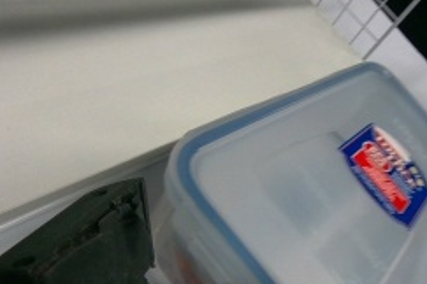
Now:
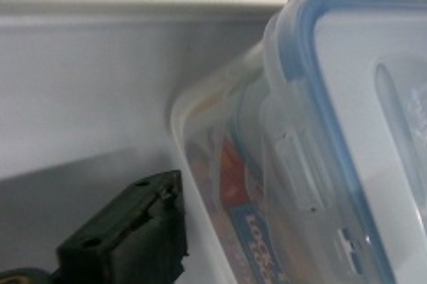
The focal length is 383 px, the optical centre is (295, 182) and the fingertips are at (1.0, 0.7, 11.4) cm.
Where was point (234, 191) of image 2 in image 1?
[193, 283]
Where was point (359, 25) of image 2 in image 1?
[234, 141]
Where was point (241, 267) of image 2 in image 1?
out of view
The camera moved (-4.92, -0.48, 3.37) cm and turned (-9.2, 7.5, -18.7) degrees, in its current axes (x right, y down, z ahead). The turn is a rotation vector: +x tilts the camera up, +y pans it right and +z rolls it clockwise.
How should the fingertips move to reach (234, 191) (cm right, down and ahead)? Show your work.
Same point in image 1: (193, 283)
Lens distortion: small
Without the rotation = (193, 283) rotated by (9.2, -7.5, 18.7) degrees = (123, 177)
Parallax in x = 123 - 234 = -111 px
Pixels from centre = 123 - 295 = -172 px
Depth = (focal length * move right - pixels from centre * move ahead) / parallax = (383 * (-4.92) - (-172) * 3.37) / (-111) = (-1884.36 - (-579.64)) / (-111) = -1304.72 / (-111) = 11.8 cm
Right of the camera = (x - centre x) * depth / focal length = (234 - 295) * 11.8 / 383 = -1.9 cm
Down from the camera = (y - centre y) * depth / focal length = (191 - 182) * 11.8 / 383 = 0.3 cm
From the fingertips = (right, down, depth) - fingertips = (-1.9, 0.3, 11.8) - (1.0, 0.7, 11.4) = (-2.9, -0.4, 0.4) cm
Would the fingertips close on that exact spot? maybe
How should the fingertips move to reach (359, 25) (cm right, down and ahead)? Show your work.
Same point in image 1: (234, 141)
Lens distortion: small
Without the rotation = (234, 141) rotated by (9.2, -7.5, 18.7) degrees = (207, 49)
Parallax in x = 207 - 359 = -152 px
Pixels from centre = 207 - 295 = -88 px
Depth = (focal length * move right - pixels from centre * move ahead) / parallax = (383 * (-4.92) - (-88) * 3.37) / (-152) = (-1884.36 - (-296.56)) / (-152) = -1587.8 / (-152) = 10.4 cm
Right of the camera = (x - centre x) * depth / focal length = (359 - 295) * 10.4 / 383 = 1.7 cm
Down from the camera = (y - centre y) * depth / focal length = (25 - 182) * 10.4 / 383 = -4.3 cm
From the fingertips = (right, down, depth) - fingertips = (1.7, -4.3, 10.4) - (1.0, 0.7, 11.4) = (0.7, -5.0, -1.0) cm
Would the fingertips close on that exact spot? no
